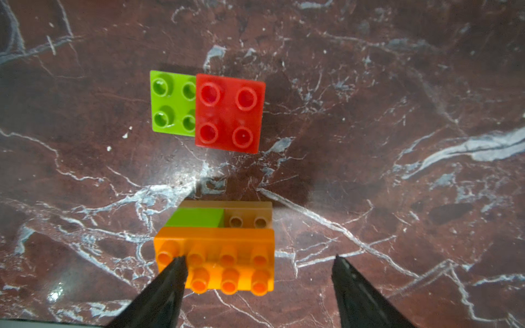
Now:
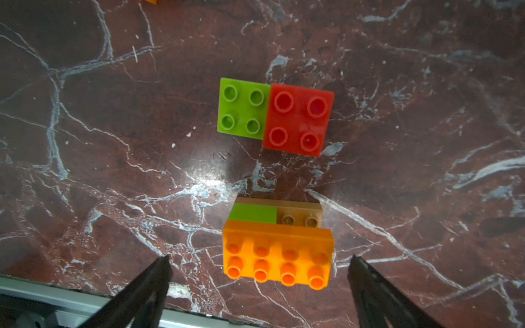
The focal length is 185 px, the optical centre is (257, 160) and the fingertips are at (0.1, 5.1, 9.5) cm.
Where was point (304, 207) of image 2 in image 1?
[252, 207]
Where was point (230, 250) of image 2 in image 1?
[162, 261]
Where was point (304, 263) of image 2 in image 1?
[244, 268]
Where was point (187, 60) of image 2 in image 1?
[114, 52]
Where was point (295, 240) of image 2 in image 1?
[233, 243]
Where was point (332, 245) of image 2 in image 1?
[274, 246]
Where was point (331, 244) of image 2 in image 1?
[272, 245]
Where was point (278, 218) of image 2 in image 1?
[225, 220]
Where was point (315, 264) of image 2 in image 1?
[256, 268]
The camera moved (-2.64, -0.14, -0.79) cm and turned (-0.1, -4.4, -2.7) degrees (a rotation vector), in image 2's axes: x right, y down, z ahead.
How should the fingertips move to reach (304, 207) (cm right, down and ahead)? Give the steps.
Match in image 1: (252, 207)
Lens distortion: small
With the camera's turn undone = (252, 207) rotated by (0.1, 4.4, 2.7) degrees = (264, 207)
Disparity in x = 264 - 304 = -40 px
Pixels from centre = 264 - 257 = 7 px
Depth = (focal length × move right - pixels from centre × move ahead) / disparity = (185 × (-2.64) - 7 × (-0.79)) / (-40) = (-488.4 - (-5.53)) / (-40) = -482.87 / (-40) = 12.1 cm
Right of the camera ≈ 3.1 cm
Down from the camera ≈ 2.9 cm
From the fingertips = (right, down, depth) - fingertips = (3.1, 2.9, 12.1) - (0.1, 5.1, 9.5) = (3.0, -2.2, 2.6) cm
Between the fingers? no
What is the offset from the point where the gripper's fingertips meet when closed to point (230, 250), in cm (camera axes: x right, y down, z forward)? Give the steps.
Match in image 1: (162, 261)
Lens distortion: small
With the camera's turn undone = (162, 261) rotated by (0.1, 4.4, 2.7) degrees = (175, 253)
Disparity in x = 175 - 230 = -55 px
Pixels from centre = 175 - 257 = -82 px
Depth = (focal length × move right - pixels from centre × move ahead) / disparity = (185 × (-2.64) - (-82) × (-0.79)) / (-55) = (-488.4 - 64.78) / (-55) = -553.18 / (-55) = 10.1 cm
Right of the camera ≈ -1.5 cm
Down from the camera ≈ 4.6 cm
From the fingertips = (right, down, depth) - fingertips = (-1.5, 4.6, 10.1) - (0.1, 5.1, 9.5) = (-1.6, -0.5, 0.6) cm
Between the fingers? maybe
